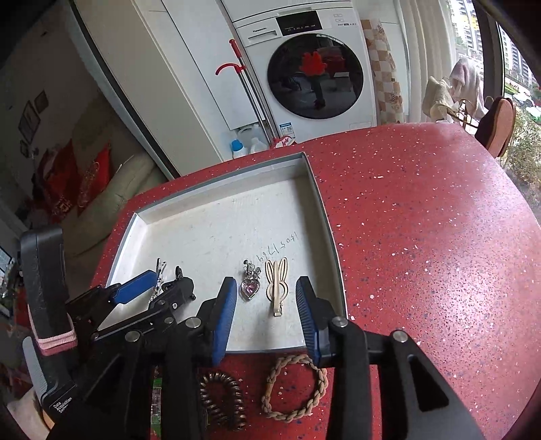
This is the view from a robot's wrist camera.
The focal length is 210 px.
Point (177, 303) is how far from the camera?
6.1 in, roughly.
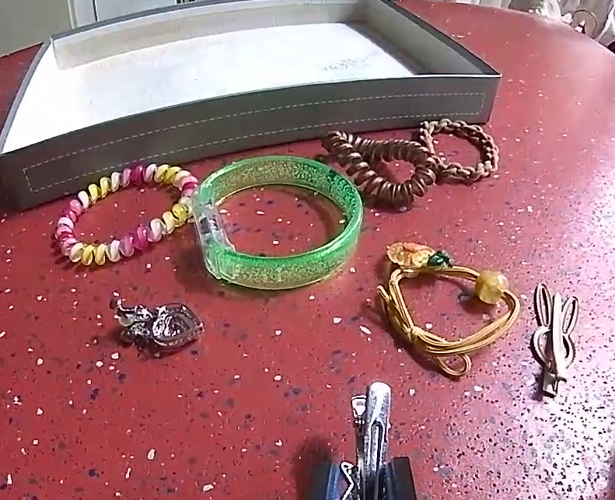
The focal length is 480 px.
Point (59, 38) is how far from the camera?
13.6 in, roughly.
